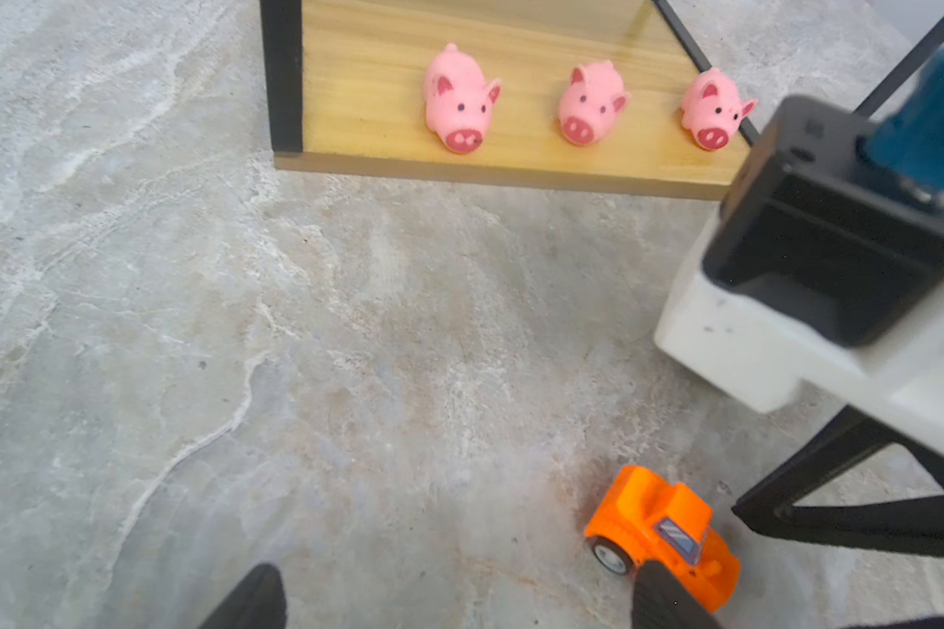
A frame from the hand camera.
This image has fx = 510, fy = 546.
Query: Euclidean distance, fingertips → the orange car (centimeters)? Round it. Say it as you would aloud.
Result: Nine centimetres
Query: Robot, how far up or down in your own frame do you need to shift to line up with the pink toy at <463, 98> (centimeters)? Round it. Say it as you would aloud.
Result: Up six centimetres
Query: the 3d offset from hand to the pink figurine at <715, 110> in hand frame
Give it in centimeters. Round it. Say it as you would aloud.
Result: Right fifteen centimetres, up five centimetres and forward twenty-four centimetres
